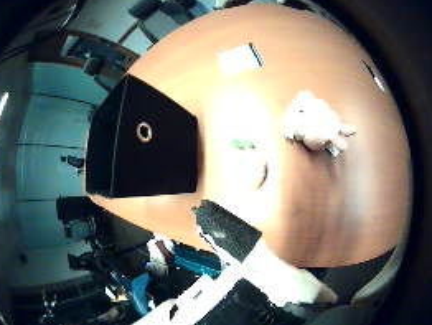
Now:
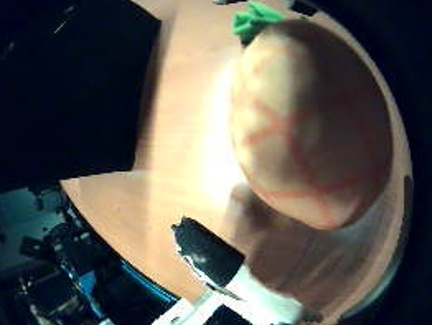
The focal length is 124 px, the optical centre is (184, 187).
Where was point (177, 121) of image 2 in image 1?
[214, 171]
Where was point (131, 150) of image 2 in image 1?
[195, 182]
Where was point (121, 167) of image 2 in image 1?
[193, 189]
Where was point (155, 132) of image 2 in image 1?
[206, 175]
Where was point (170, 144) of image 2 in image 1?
[212, 179]
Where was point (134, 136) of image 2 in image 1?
[196, 177]
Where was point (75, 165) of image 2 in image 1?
[182, 187]
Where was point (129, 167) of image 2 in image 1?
[195, 189]
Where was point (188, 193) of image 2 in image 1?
[221, 195]
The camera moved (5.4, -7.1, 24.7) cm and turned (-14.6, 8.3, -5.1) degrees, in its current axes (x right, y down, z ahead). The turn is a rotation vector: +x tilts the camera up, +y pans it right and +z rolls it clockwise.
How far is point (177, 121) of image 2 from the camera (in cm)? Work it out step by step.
Match in image 1: (214, 171)
Lens distortion: too large to triangulate
Depth by eye ≈ 12.0 cm
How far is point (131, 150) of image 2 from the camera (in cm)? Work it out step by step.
Match in image 1: (195, 182)
Lens distortion: too large to triangulate
Depth by eye ≈ 15.2 cm
